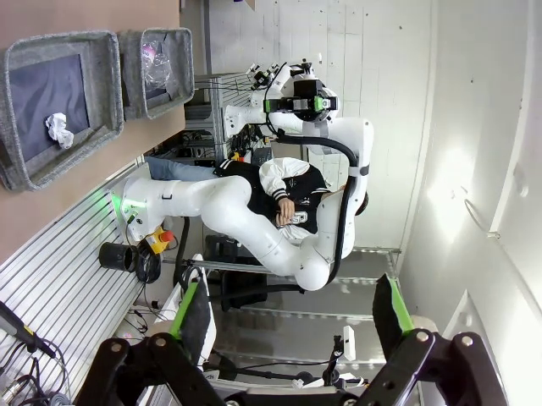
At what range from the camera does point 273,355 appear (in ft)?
10.24

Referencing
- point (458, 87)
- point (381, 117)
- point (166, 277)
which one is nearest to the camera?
point (166, 277)

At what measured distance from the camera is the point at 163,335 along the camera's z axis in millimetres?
98

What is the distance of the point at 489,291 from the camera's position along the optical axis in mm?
1891

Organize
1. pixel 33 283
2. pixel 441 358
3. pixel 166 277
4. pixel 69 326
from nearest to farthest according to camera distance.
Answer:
pixel 441 358 → pixel 33 283 → pixel 69 326 → pixel 166 277

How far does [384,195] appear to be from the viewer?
12.613ft

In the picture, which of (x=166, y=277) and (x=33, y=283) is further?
(x=166, y=277)

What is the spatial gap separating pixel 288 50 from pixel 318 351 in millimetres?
3369

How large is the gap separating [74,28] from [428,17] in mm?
3514

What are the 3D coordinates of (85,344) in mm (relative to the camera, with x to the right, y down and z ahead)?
(-543, 396, 708)

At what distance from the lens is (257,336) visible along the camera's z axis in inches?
129.98

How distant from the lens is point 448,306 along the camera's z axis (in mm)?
2584

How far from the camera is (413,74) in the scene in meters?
3.01

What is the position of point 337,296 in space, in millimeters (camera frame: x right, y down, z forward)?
(816, 1141, 3787)

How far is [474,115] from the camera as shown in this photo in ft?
7.23

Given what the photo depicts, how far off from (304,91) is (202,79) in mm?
1514

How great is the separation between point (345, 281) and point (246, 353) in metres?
1.67

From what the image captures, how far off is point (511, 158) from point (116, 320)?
2375 mm

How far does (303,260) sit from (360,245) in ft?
11.88

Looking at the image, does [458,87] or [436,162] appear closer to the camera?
[458,87]

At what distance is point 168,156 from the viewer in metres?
2.28

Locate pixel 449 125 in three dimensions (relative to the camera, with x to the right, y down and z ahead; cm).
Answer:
(181.2, -85.1, 274.4)

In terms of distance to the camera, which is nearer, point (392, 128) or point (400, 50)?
point (400, 50)
